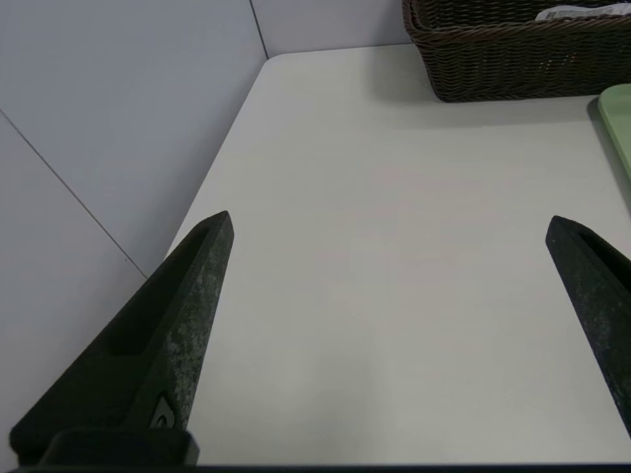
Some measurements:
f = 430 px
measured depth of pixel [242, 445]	0.281 meters
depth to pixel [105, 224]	0.385 meters
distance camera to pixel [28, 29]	0.317 meters
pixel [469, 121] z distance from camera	0.458 meters
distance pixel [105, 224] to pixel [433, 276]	0.285 meters
